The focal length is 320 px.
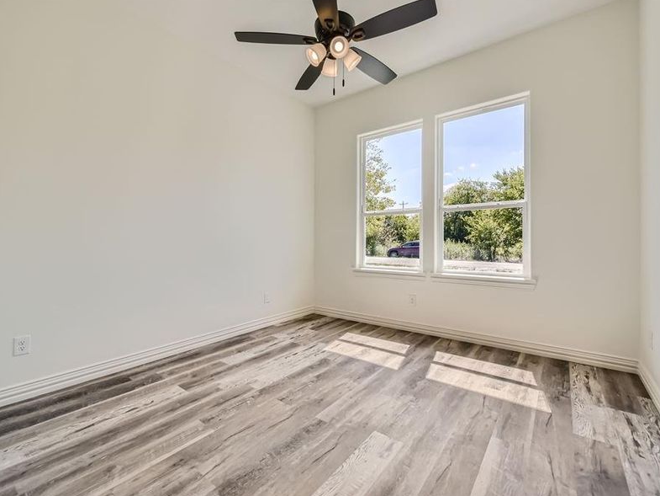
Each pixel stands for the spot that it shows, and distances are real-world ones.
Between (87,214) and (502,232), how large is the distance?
11.8 ft

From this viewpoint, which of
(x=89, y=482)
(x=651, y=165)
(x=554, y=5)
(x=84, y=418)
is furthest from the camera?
(x=554, y=5)

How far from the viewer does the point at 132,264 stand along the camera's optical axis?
8.61 ft

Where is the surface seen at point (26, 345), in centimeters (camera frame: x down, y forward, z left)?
(65, 209, 203)

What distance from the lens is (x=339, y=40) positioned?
7.09ft

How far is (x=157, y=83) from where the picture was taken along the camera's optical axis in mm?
2788

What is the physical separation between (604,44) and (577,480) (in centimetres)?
315

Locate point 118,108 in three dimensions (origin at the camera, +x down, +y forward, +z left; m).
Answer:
(-1.13, 2.53, 1.71)

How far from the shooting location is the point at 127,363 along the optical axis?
2580 millimetres

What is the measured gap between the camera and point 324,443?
1.66 meters

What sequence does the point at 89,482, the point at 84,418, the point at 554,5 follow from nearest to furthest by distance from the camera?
the point at 89,482 → the point at 84,418 → the point at 554,5

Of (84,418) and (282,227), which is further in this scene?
(282,227)

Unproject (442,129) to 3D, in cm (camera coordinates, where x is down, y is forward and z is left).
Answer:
(-131, 352, -124)

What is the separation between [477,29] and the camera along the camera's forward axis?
288 centimetres

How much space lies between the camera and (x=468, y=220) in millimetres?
3322

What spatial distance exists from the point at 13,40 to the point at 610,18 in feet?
14.4

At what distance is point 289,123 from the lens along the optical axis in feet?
13.5

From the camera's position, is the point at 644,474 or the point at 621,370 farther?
the point at 621,370

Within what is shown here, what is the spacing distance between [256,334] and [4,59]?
2.93 metres

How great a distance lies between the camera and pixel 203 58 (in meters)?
3.13

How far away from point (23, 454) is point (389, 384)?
2.10 m

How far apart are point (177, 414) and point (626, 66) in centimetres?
412

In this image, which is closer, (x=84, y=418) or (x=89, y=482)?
(x=89, y=482)
